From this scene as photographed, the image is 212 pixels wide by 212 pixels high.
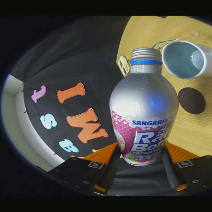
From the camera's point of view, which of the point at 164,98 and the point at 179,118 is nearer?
the point at 164,98

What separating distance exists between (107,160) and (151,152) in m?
0.053

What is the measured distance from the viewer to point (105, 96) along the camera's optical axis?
673 millimetres

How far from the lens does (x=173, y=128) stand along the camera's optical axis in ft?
0.976

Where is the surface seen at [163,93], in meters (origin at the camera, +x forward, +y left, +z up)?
(0.056, -0.039, 0.012)

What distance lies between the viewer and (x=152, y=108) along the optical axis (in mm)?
56

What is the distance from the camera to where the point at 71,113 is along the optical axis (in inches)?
26.49

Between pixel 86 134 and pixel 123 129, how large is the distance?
647mm

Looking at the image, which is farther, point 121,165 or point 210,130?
point 121,165

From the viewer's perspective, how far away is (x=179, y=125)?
253 mm

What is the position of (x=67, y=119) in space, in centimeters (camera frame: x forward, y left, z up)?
(66.9, 31.5, -13.0)

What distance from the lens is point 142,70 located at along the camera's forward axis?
0.213 ft

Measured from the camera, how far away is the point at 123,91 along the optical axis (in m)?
0.067

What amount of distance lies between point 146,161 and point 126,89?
0.128 meters

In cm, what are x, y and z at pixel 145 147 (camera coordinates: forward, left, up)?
(7.6, -3.4, -5.4)

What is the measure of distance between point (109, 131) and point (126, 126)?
609 millimetres

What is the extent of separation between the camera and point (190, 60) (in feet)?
0.379

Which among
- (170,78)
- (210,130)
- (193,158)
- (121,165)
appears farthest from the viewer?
(121,165)

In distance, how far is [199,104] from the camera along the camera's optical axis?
0.146 metres

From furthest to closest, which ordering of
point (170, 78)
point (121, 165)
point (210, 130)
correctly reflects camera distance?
point (121, 165)
point (170, 78)
point (210, 130)

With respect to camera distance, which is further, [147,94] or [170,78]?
[170,78]

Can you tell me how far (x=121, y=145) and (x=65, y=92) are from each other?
0.727 meters

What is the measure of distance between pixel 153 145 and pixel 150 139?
0.017 meters
